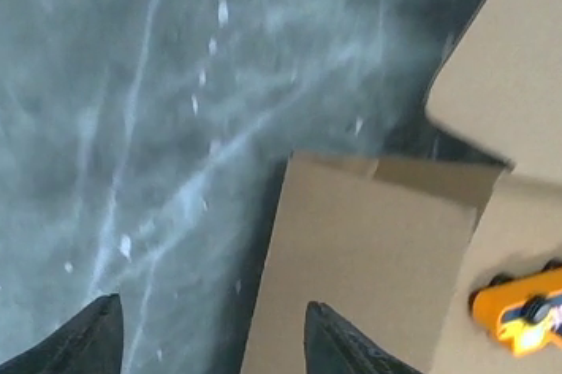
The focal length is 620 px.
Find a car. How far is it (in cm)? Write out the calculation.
Location: (545, 306)
Endpoints: (544, 269), (548, 346)
Apparent span = sqrt((548 - 544)**2 + (346 - 269)**2) = 77 px
Physical span ~ 3.7 cm
Distance from the camera = focal length * physical span / apparent span = 620 * 3.7 / 77 = 29.8 cm
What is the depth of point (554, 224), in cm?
30.3
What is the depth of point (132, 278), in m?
0.21
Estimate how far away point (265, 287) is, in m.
0.23
